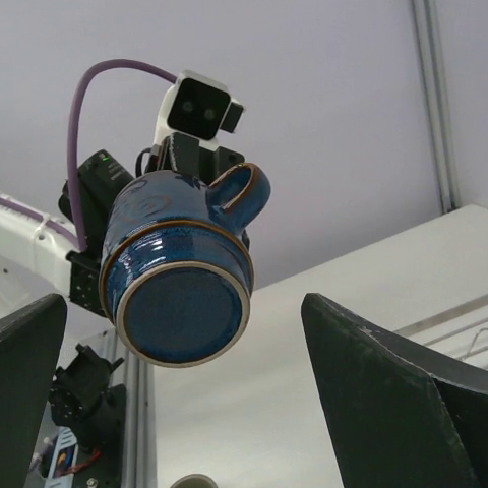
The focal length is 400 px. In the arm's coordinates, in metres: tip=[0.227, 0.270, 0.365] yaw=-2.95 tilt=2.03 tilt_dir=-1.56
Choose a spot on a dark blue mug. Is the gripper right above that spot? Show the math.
Dark blue mug: at (177, 264)
Going straight down, the gripper lands at: (193, 325)
Error right in the image ≈ 0.004 m
Error up in the image ≈ -0.008 m, ignoring height (the point only appears above the landing spot because of the viewpoint)
Image right, in the arm's axes = (cos(yaw), sin(yaw)) = (cos(-2.95), sin(-2.95)) = (-0.982, -0.190)
Image up, in the arm's axes = (-sin(yaw), cos(yaw)) = (0.190, -0.982)
Move = error right × image right + error up × image up = 0.004 × (-0.982, -0.190) + (-0.008) × (0.190, -0.982) = (-0.005, 0.007) m
Target = tip + move = (0.227, 0.270) + (-0.005, 0.007) = (0.222, 0.277) m
Distance to move = √((-0.005)² + 0.007²) = 0.009 m
Lined up (within 0.02 m)? 0.009 < 0.02, so yes
